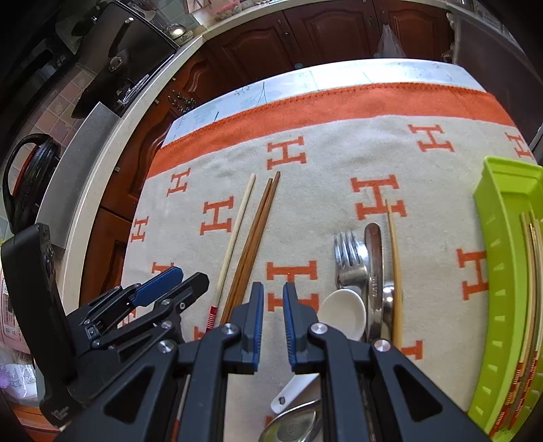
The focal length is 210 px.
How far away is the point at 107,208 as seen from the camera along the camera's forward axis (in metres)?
0.336

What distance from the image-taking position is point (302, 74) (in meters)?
0.284

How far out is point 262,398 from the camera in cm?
14.7

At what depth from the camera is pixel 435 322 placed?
11.6 centimetres

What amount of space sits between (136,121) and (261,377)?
554 millimetres

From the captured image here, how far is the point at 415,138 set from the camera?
0.168m

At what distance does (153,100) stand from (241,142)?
39.9 centimetres

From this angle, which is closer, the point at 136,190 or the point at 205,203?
the point at 205,203

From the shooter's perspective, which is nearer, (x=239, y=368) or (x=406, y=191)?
(x=239, y=368)

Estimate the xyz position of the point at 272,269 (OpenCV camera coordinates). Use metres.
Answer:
(0.000, 0.031, 0.187)

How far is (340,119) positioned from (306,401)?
29.7 centimetres

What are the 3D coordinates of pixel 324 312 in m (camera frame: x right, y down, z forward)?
(0.040, 0.058, 0.146)

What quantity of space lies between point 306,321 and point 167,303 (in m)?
0.094

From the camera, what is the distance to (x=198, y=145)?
0.307 meters

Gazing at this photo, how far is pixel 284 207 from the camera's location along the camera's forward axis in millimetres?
203

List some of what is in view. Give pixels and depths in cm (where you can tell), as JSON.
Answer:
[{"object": "fork", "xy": [349, 261], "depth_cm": 15.0}, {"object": "green slotted tray", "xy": [491, 255]}, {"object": "metal spoon", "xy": [373, 265], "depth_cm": 14.6}, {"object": "white ceramic spoon", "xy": [343, 312], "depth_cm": 13.4}, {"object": "yellow chopstick", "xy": [395, 272], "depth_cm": 13.3}]

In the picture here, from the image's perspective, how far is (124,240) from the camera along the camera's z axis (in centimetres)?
38.0

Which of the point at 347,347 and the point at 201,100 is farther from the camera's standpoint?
the point at 201,100
